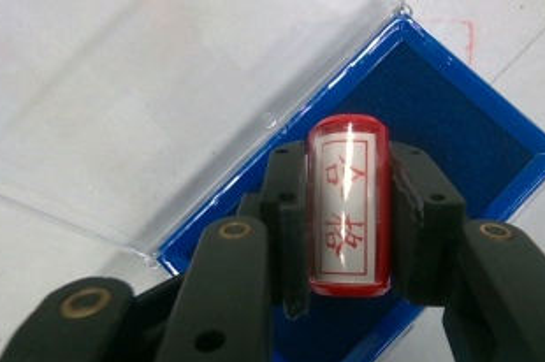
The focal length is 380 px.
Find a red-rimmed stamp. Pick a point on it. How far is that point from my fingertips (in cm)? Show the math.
Where the fingertips would meet: at (335, 194), depth: about 10.8 cm
Red-rimmed stamp: at (347, 206), depth: about 10.0 cm
Ahead = object depth - fingertip depth = 10.0 - 10.8 = -0.8 cm
Right of the fingertips: about 0.3 cm
Down from the fingertips: about 0.3 cm
Total distance = sqrt(ahead^2 + right^2 + down^2) = sqrt((-0.8)^2 + 0.3^2 + 0.3^2) = 0.9 cm
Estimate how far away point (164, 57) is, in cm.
16.5
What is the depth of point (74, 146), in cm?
16.1
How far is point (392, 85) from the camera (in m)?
0.145
